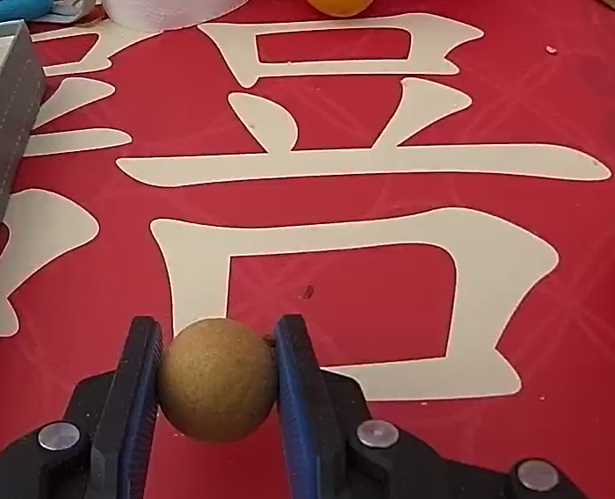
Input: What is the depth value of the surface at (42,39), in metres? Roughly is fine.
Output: 0.24 m
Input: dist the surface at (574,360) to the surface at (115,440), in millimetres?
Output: 133 mm
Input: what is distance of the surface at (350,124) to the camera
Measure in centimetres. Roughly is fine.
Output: 20 cm
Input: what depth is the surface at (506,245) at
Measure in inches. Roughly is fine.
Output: 7 in
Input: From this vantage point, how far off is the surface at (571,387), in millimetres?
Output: 145 mm
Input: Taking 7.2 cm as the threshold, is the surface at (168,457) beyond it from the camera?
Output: yes
